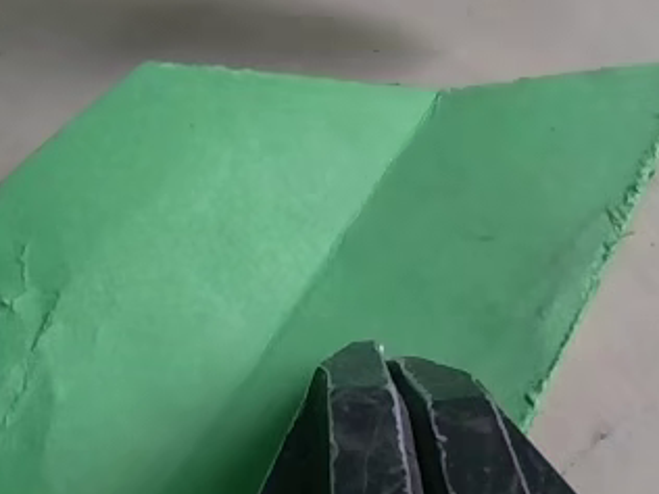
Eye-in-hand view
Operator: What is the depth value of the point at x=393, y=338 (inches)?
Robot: 4.4
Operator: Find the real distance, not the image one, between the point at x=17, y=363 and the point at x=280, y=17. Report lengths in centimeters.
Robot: 9.2
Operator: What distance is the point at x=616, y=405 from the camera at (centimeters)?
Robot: 10.6
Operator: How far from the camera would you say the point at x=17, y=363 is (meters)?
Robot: 0.105
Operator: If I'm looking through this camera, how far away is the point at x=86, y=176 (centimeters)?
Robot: 13.0
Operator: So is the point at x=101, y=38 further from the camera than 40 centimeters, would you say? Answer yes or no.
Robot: No
